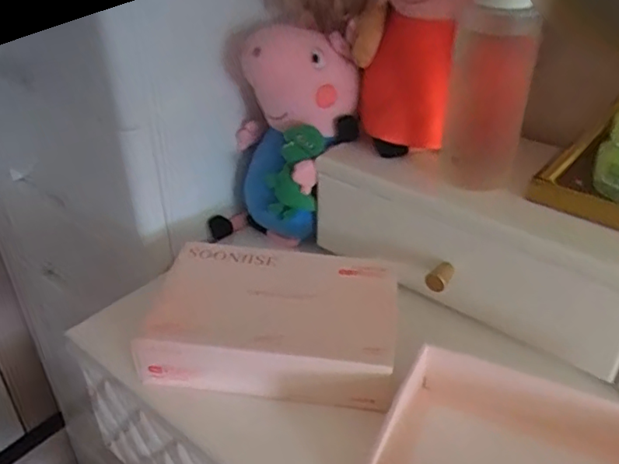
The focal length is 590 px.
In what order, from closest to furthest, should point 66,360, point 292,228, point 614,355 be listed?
1. point 614,355
2. point 292,228
3. point 66,360

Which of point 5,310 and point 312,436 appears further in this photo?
point 5,310

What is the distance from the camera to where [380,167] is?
552 mm

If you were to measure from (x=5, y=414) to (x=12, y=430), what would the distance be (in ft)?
0.125

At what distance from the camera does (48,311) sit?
993 mm

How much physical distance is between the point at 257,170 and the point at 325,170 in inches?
3.22

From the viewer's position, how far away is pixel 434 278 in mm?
490

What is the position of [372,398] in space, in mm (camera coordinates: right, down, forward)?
(48, 128, 448)

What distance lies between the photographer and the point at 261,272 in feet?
1.728

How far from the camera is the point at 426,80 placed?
1.692 feet

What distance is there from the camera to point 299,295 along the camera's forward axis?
0.497m

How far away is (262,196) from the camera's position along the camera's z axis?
2.028ft

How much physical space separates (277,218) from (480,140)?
218 millimetres

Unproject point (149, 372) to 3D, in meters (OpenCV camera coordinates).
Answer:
(-0.128, 0.112, 0.469)

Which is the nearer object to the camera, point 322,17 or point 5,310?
point 322,17

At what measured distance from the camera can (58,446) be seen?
1.196 meters

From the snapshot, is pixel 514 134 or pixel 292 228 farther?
pixel 292 228

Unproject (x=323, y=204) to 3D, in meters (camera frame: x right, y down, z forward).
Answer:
(0.014, -0.028, 0.585)

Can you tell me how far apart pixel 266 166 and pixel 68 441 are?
89.1 cm

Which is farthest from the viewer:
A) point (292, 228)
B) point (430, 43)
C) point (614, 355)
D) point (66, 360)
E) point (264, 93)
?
point (66, 360)

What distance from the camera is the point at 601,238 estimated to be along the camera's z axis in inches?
20.29

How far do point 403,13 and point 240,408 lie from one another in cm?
35.6

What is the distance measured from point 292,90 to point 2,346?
89.2 cm
